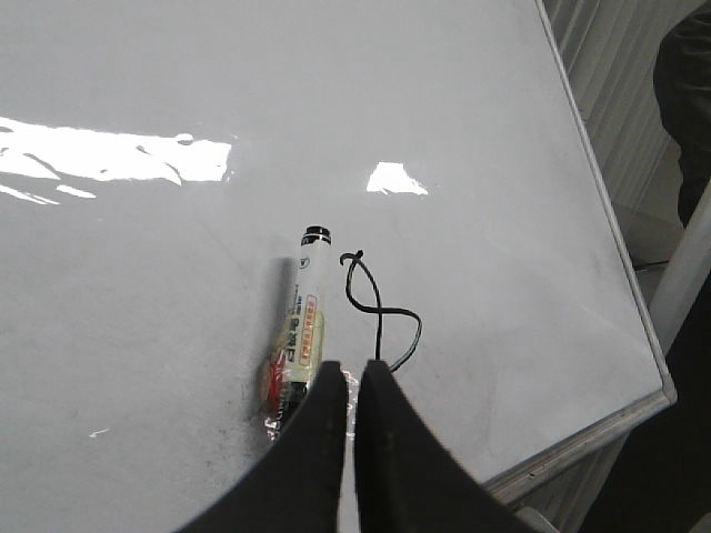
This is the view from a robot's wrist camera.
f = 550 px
1. Which of these two is further from the camera: the surface at (416, 76), the surface at (629, 302)?
It's the surface at (629, 302).
2. Which of these two is further from the camera: the surface at (74, 47), the surface at (313, 43)?
It's the surface at (313, 43).
3. Which of these two is further from the camera: the surface at (280, 450), the surface at (252, 449)?
It's the surface at (252, 449).
4. What's the distance from my viewpoint to the surface at (532, 318)? (Unit: mm)
I'd say 452 millimeters.
5. How far is it from the surface at (252, 449) over to the surface at (629, 302)? (Unit: mm)
Around 503 millimeters, point to point.
